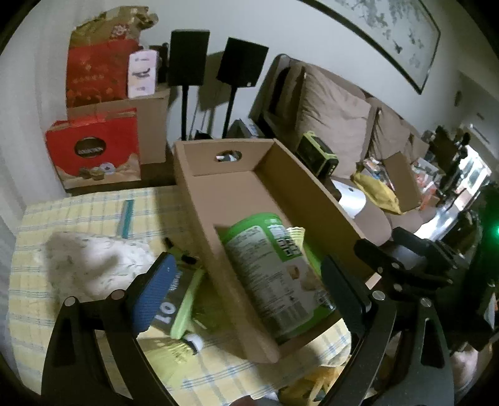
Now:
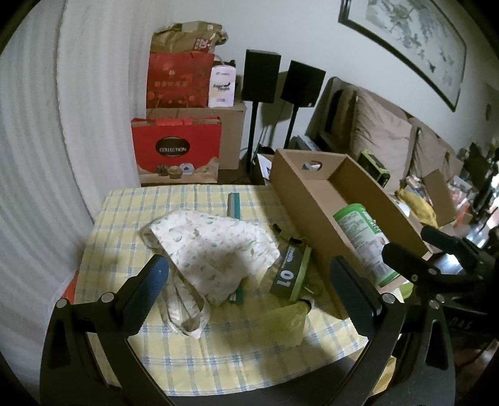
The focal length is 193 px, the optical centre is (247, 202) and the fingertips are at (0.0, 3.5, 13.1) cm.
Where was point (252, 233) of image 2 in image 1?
[128, 256]
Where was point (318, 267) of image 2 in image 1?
[217, 294]
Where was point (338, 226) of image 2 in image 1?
[223, 250]
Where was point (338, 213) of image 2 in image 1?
[230, 228]
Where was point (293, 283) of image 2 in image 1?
[173, 319]
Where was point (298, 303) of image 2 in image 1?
[178, 345]
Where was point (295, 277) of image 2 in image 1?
[177, 311]
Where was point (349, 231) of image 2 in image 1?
[242, 257]
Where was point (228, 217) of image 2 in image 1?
[107, 236]
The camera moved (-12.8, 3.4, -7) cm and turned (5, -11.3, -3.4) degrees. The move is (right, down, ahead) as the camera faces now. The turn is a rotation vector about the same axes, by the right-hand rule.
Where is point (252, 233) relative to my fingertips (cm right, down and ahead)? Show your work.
Match in image 1: (128, 256)
Lens distortion: too large to triangulate
Depth by eye ≈ 30.7 cm
Right of the camera = (x - centre x) · depth / focal length = (252 - 247) · 30.7 / 193 = 0.8 cm
Down from the camera = (y - centre y) · depth / focal length = (233 - 202) · 30.7 / 193 = 4.9 cm
From the fingertips = (right, down, depth) - fingertips = (0.8, 4.9, 30.7) - (0.0, 3.5, 13.1) = (0.8, 1.4, 17.6) cm
Between the fingers? no
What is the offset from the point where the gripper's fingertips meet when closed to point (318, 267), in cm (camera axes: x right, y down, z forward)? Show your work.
Match in image 1: (217, 294)
Lens distortion: too large to triangulate
Depth by eye ≈ 30.5 cm
Right of the camera ≈ 12.4 cm
Down from the camera ≈ 11.3 cm
From the fingertips = (right, down, depth) - fingertips = (12.4, 11.3, 30.5) - (0.0, 3.5, 13.1) = (12.4, 7.8, 17.4) cm
Between the fingers? no
